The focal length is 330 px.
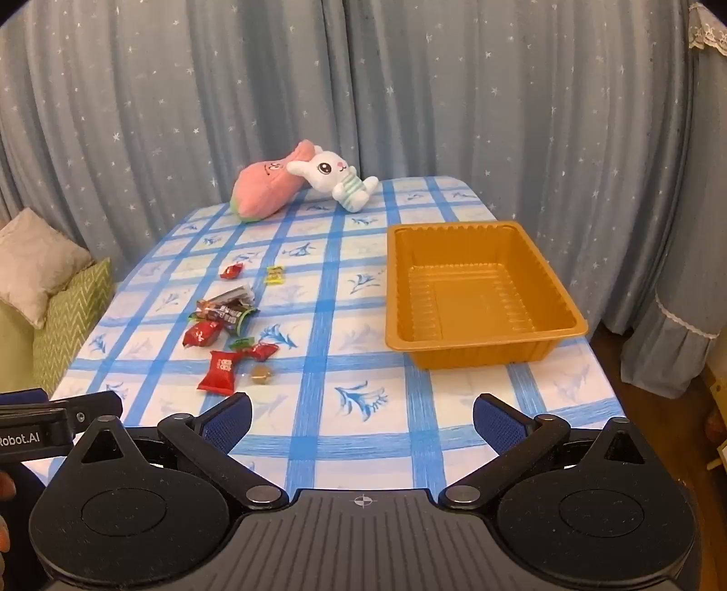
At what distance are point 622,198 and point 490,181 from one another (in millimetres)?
499

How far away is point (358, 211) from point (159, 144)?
0.70m

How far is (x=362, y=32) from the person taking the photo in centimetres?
66.9

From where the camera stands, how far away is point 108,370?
1.372 feet

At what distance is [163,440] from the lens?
0.07 m

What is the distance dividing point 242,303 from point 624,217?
47.39 inches

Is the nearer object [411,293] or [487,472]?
[487,472]

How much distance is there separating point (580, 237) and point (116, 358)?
54.48 inches

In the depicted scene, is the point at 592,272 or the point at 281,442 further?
the point at 592,272

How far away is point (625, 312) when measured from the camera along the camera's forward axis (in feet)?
3.88

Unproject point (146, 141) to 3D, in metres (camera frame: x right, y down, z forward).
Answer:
(-0.680, -0.547, 0.812)

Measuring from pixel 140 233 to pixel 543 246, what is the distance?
58.05 inches

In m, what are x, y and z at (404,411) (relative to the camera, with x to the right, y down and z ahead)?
(0.043, 0.097, 0.335)

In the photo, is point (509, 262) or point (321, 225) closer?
point (509, 262)

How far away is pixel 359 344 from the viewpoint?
41.8 cm

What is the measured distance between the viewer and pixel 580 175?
2.988 feet

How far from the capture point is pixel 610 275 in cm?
103.1

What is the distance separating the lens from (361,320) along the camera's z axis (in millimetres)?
453

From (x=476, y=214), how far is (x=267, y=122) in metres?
0.66

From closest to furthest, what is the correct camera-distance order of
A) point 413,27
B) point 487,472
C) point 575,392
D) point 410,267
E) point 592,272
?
1. point 487,472
2. point 575,392
3. point 410,267
4. point 413,27
5. point 592,272

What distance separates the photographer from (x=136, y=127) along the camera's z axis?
2.553ft

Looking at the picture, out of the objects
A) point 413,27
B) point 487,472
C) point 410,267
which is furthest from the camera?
point 413,27

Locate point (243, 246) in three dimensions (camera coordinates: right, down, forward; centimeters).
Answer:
(-24.6, -14.2, 66.9)
